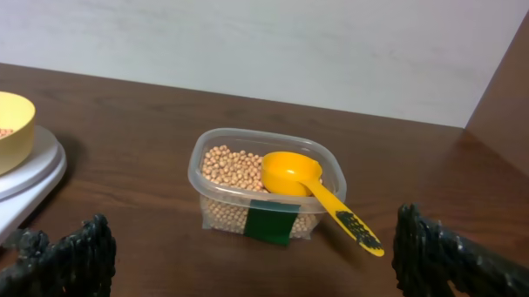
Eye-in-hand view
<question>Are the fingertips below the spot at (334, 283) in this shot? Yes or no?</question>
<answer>No.</answer>
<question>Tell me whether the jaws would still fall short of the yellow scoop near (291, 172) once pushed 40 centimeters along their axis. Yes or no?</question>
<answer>No.</answer>
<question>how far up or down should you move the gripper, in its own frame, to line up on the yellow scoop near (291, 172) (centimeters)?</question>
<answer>Down 8.9 centimeters.</answer>
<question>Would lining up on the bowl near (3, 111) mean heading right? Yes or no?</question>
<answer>No.</answer>
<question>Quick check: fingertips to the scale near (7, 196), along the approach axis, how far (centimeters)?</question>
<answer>14.5 centimeters.</answer>
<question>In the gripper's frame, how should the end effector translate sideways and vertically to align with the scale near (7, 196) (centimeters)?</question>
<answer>Left 22.7 centimeters, down 8.5 centimeters.</answer>
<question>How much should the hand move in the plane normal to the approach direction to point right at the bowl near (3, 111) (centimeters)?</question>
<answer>Left 27.1 centimeters, down 2.7 centimeters.</answer>
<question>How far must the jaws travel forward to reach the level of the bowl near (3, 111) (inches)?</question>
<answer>8.7 inches.</answer>
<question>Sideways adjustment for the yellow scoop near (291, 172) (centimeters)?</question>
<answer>Right 4.7 centimeters.</answer>
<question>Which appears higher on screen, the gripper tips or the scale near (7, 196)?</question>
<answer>The scale near (7, 196).</answer>
